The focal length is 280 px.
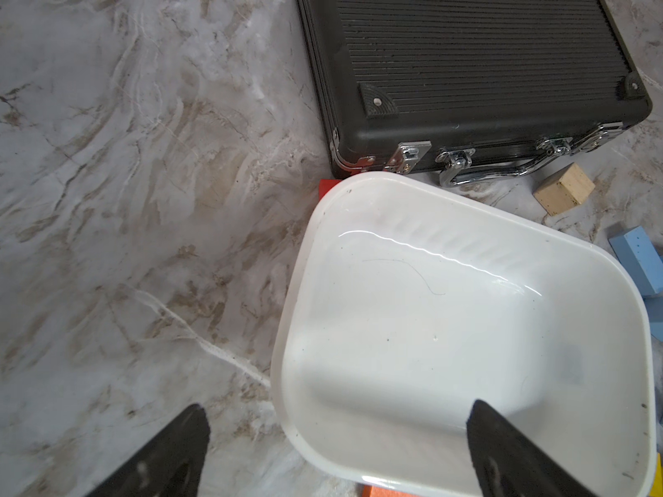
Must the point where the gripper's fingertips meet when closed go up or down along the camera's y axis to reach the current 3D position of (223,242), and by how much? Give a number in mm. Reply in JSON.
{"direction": "up", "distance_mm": 57}

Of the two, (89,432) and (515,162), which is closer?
(89,432)

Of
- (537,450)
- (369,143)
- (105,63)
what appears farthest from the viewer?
(105,63)

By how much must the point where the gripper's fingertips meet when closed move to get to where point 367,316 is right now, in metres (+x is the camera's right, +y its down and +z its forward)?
(0.026, -0.003, 0.124)

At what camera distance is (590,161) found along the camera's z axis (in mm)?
308

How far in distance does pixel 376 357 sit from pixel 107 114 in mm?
272

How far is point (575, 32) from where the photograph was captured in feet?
0.84

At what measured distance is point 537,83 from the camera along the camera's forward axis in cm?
23.0

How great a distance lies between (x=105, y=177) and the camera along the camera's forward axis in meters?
0.21

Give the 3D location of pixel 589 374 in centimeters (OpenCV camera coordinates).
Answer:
(19.4, 8.9, 20.2)

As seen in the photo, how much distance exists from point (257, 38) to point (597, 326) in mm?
366

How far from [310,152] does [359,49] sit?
8.0 centimetres

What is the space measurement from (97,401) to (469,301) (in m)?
0.28

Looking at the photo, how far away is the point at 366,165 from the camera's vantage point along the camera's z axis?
0.22 metres

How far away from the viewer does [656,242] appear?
298mm

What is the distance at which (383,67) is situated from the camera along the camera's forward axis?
0.671 ft

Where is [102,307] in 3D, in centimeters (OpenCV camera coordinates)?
(-15.5, 3.7, 19.1)

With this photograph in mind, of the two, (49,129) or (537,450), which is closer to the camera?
(537,450)

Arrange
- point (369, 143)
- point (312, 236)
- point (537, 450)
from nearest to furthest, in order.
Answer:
point (537, 450) → point (312, 236) → point (369, 143)

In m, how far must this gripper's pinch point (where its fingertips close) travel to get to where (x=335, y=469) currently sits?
0.06

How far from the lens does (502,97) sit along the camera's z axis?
0.718 ft

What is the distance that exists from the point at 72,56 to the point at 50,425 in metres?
0.25

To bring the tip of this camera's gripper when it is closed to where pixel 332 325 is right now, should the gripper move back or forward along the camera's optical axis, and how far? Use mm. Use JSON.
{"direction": "forward", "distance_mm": 117}

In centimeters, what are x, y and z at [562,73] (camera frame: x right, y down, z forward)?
(20.0, -14.1, 24.0)

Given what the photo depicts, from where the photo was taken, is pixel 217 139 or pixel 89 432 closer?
pixel 89 432

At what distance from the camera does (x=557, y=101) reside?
0.23 m

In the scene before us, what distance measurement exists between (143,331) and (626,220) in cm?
47.0
